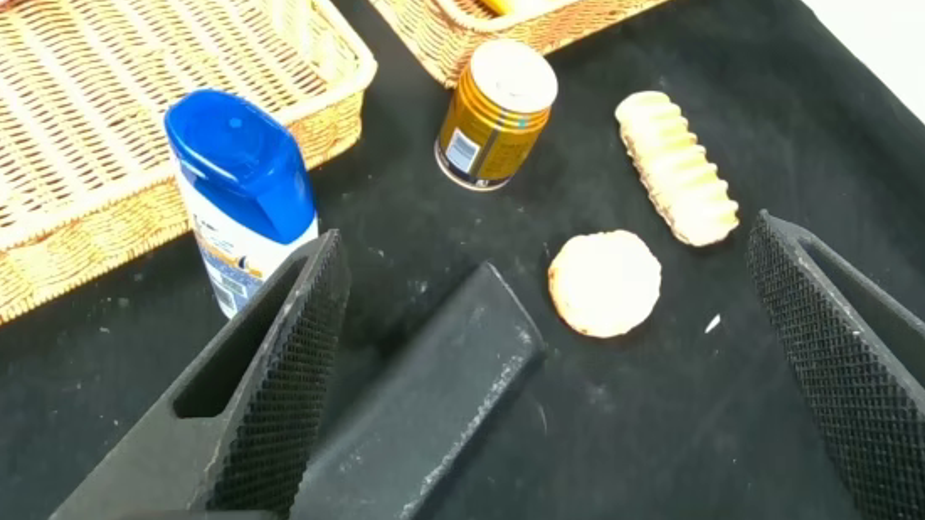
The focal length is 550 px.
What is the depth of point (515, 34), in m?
0.420
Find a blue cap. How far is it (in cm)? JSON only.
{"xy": [236, 148], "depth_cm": 18.4}
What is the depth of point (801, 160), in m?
0.561
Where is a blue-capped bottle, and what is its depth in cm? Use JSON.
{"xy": [243, 182], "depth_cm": 18.3}
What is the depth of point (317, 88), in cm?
38.8
